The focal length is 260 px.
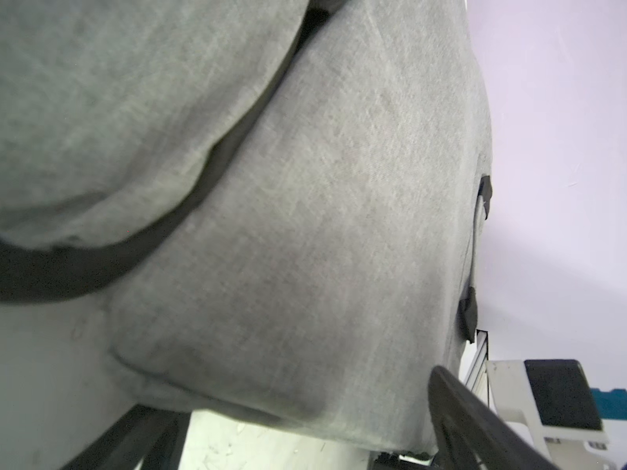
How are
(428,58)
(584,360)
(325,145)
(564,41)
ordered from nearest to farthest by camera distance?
(325,145) → (428,58) → (564,41) → (584,360)

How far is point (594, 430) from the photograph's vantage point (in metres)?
0.15

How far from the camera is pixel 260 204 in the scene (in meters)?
0.08

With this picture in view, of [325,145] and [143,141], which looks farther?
[325,145]

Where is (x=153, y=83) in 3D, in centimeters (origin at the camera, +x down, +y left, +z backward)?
(-3.2, 3.7, -6.0)

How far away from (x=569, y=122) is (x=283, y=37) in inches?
19.21

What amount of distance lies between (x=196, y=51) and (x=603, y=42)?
1.761 feet

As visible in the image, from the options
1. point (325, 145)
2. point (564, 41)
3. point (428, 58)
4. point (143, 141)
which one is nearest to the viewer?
point (143, 141)

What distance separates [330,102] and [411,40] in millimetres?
79

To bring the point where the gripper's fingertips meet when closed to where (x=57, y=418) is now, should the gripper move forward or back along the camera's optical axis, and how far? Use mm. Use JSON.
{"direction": "back", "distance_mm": 21}

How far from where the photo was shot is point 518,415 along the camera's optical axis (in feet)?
0.54

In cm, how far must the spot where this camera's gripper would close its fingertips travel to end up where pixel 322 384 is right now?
1.5

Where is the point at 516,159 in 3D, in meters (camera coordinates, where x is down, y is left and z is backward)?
(-0.114, -0.325, -0.417)

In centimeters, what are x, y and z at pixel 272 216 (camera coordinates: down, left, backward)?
(-0.6, 1.3, -8.8)

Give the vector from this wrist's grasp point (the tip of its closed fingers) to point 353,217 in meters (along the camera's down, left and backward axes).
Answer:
(-0.056, -0.016, -0.018)

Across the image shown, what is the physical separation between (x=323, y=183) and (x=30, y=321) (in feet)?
0.31

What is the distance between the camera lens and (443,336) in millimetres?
204

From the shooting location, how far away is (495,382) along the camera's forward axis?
0.581 feet

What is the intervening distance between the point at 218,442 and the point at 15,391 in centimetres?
7.1

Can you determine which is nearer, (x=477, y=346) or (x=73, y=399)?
(x=73, y=399)

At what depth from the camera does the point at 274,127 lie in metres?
0.09

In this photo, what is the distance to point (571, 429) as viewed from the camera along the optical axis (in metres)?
0.15

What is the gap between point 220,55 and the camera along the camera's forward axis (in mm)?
69

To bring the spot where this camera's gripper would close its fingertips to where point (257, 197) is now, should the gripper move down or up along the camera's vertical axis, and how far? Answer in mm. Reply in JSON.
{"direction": "up", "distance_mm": 60}

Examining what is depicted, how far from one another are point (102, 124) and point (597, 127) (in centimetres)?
54.5

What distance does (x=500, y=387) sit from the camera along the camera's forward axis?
0.17m

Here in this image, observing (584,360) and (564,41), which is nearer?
(564,41)
